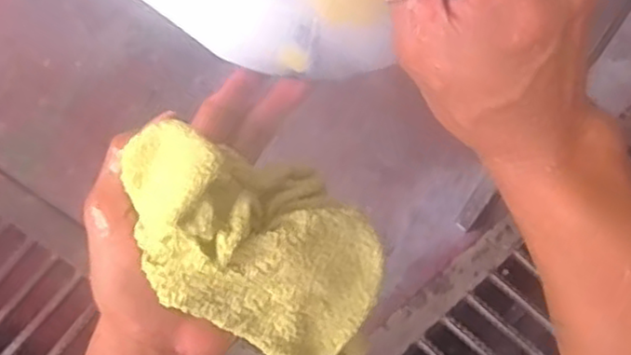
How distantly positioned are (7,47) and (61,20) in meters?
0.10

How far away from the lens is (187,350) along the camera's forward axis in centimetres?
35.9

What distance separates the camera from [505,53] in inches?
10.03

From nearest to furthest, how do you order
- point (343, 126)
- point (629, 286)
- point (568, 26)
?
point (568, 26)
point (629, 286)
point (343, 126)

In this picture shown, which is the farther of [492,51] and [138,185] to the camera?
[138,185]

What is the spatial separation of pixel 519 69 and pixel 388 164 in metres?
0.81

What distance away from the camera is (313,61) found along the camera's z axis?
372mm

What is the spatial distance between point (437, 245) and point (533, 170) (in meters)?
0.71

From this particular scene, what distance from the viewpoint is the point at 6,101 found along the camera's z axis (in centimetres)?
117.4

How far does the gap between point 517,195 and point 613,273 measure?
0.05 meters

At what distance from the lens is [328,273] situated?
1.067 feet

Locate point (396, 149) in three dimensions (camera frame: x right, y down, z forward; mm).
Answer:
(127, -44, 1080)

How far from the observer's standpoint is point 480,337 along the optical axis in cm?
95.5

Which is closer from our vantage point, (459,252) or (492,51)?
(492,51)

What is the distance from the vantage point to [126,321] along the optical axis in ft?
1.13

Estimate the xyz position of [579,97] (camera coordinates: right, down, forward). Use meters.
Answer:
(0.114, -0.035, 0.292)

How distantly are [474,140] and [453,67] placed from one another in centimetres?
3.9

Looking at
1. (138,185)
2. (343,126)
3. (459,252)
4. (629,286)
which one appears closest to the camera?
(629,286)

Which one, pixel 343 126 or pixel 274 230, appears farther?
pixel 343 126

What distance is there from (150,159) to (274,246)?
0.217 feet

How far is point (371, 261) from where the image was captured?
1.076ft

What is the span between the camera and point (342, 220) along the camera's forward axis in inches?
12.63

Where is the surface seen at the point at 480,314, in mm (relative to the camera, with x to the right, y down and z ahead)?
(233, 193, 956)
